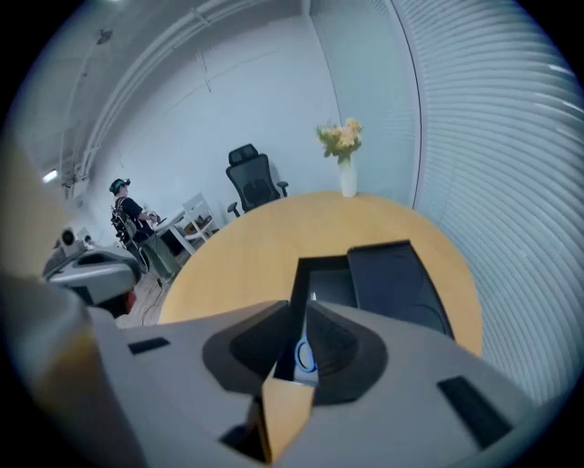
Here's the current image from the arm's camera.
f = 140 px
Would the spot at (289,142) be more than 2 m from the camera in this shot? Yes or no?
no
Can you tell how far the container at (330,283) is from the camera? (in m)
0.30 m
Based on this photo, what's the distance between the spot at (354,124) and the container at (330,283)? (in m)
0.54 m
